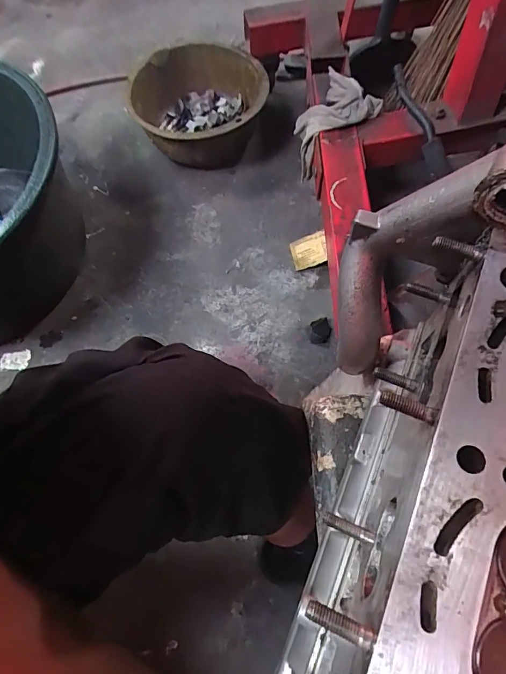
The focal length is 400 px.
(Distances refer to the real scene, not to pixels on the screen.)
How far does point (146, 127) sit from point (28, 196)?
0.370 m

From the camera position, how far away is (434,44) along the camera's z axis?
2.514 feet

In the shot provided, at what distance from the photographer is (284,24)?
99.4cm

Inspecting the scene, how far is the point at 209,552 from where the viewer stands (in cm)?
65.5

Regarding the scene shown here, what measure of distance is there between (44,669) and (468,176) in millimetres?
419

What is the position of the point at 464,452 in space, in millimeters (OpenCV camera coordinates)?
(89, 48, 167)

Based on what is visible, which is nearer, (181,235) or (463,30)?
(463,30)

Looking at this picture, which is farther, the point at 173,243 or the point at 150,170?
the point at 150,170

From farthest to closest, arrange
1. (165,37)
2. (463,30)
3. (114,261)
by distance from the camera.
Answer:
(165,37), (114,261), (463,30)

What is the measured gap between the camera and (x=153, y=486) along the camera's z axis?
0.273m

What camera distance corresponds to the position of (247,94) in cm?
102.8

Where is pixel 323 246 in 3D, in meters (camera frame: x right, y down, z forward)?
(0.149, -0.193, 0.847)

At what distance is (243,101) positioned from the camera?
103.5 cm

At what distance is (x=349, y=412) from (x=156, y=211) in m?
0.809

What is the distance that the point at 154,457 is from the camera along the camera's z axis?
27.4 centimetres

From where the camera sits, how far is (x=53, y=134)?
663 millimetres

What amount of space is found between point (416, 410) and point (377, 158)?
75.5cm

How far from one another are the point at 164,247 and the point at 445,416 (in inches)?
32.70

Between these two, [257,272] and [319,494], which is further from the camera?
[257,272]

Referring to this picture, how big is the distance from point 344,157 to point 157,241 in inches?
17.68

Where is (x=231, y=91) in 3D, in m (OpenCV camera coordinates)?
(-0.057, -0.646, 1.045)

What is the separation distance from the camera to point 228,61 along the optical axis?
1009 mm

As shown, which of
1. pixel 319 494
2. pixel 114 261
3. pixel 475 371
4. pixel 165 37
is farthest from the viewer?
pixel 165 37
